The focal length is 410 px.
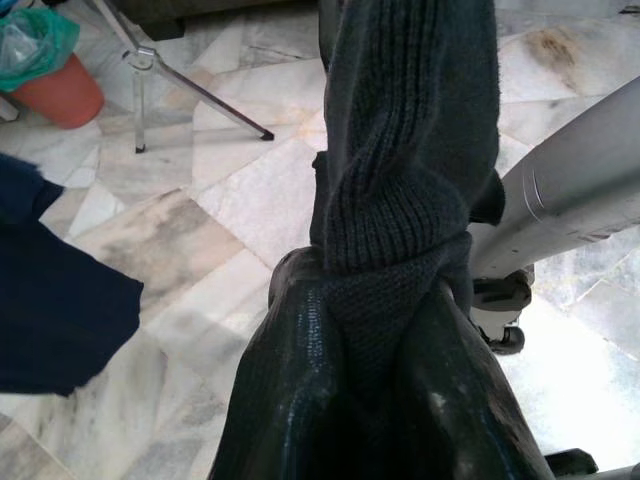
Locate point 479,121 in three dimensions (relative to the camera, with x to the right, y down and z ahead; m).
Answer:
(0.031, -0.023, 0.079)

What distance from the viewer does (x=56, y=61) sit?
110.4 cm

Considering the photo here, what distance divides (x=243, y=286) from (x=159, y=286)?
0.727 feet

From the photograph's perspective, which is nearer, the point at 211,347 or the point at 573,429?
the point at 573,429

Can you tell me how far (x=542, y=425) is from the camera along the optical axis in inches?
28.55

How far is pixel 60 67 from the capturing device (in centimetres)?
112.3

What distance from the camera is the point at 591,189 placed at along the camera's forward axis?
0.931 ft

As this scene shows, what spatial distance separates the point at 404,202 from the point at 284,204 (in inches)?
38.42

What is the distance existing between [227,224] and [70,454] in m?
0.615

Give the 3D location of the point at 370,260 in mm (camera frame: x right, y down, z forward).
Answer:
(8, 3, 64)

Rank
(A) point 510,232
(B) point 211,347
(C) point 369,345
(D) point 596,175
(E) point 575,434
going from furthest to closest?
(B) point 211,347
(E) point 575,434
(A) point 510,232
(D) point 596,175
(C) point 369,345

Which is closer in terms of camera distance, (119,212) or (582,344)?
(582,344)

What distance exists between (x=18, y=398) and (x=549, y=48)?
1.617 m

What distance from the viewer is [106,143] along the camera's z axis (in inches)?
48.92

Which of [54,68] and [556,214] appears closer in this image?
[556,214]

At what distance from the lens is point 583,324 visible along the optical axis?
0.788 meters

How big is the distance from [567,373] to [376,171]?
34.24 inches

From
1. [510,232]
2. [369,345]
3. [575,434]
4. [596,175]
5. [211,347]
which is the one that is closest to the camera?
[369,345]

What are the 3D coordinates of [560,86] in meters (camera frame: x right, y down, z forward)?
(0.614, -0.396, 1.031)

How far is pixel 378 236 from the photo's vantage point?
64 millimetres

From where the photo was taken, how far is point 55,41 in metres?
1.101

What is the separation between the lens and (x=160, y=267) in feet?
3.349

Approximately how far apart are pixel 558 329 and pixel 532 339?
0.183 feet
